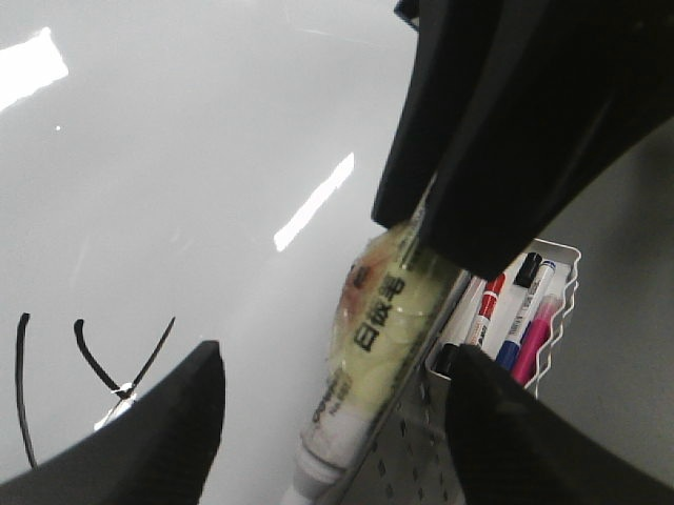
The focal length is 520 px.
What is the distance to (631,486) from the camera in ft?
0.219

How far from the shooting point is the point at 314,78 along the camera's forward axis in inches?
14.36

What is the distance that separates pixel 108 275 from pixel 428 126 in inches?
7.09

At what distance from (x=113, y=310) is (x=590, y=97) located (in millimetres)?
207

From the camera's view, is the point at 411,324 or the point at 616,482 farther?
the point at 411,324

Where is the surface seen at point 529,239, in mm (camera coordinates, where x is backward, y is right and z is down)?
(-108, 40, 2)

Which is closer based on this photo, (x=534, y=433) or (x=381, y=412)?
(x=534, y=433)

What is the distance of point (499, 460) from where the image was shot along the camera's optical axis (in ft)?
0.285

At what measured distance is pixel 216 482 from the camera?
0.748ft

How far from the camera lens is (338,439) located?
0.119m

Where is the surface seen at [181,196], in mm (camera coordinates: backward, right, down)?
(-275, -82, -19)

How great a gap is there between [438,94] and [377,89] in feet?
0.964

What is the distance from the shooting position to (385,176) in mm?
122

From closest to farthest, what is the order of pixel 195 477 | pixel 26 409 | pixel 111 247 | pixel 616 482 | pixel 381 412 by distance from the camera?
1. pixel 616 482
2. pixel 195 477
3. pixel 381 412
4. pixel 26 409
5. pixel 111 247

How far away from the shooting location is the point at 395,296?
10.9 cm

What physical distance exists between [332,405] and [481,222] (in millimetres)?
54

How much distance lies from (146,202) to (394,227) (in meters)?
0.177

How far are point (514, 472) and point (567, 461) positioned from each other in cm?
1.1

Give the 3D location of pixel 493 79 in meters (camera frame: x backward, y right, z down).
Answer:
(-0.097, 0.029, -0.028)

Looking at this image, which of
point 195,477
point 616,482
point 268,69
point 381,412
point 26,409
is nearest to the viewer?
point 616,482

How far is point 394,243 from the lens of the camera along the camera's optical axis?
4.69 inches

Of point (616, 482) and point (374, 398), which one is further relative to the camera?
point (374, 398)

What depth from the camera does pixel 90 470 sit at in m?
0.065
